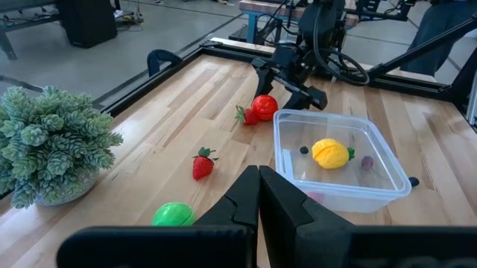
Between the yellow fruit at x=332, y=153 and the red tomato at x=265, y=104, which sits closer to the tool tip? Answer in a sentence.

The yellow fruit is the closer one.

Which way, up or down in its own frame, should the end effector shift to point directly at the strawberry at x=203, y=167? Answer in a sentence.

For pointing at the strawberry at x=203, y=167, the required vertical shift in the gripper's own frame is down.

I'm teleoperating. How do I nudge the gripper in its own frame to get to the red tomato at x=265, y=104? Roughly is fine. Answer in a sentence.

The gripper should go 4 cm right, 5 cm down and 37 cm forward.

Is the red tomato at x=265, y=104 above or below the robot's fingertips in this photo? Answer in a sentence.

In the photo, the red tomato at x=265, y=104 is above the robot's fingertips.

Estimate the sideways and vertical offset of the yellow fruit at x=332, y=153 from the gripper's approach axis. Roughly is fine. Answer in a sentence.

Shift 13 cm right and 10 cm down.

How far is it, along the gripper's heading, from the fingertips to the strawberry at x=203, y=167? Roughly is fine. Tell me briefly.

Roughly 23 cm ahead of the tips.

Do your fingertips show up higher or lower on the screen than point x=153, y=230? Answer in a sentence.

The fingertips are higher in the picture.

